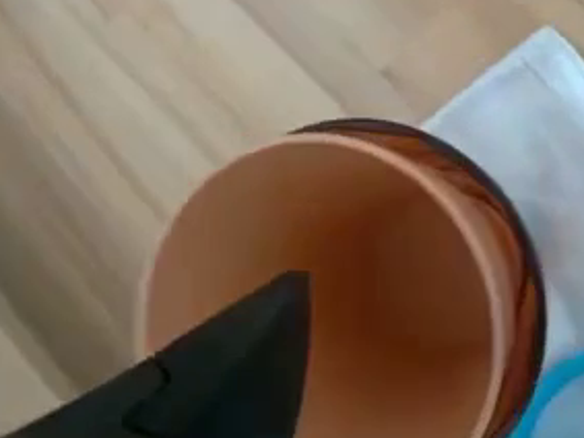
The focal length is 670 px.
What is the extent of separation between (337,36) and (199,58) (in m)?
0.07

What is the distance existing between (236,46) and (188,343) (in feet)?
0.76

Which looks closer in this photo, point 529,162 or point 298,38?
point 529,162

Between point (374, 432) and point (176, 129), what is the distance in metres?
0.19

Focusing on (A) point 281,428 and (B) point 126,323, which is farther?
(B) point 126,323

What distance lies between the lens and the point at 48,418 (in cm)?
6.8

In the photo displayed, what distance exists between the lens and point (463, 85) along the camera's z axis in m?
0.25

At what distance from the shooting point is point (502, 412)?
0.408 feet

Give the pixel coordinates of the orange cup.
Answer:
(343,321)

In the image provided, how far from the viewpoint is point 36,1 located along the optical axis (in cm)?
33.6

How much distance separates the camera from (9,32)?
34.4 cm

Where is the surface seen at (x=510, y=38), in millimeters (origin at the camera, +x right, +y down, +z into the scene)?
(85, -70, 245)

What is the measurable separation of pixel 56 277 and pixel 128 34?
4.68 inches

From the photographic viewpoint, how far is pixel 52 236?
0.34 m

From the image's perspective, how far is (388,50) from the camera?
0.872 ft

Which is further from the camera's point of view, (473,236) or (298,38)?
(298,38)

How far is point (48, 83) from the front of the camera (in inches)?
13.24

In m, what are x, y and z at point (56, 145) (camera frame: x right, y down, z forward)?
(-0.108, -0.035, 0.336)
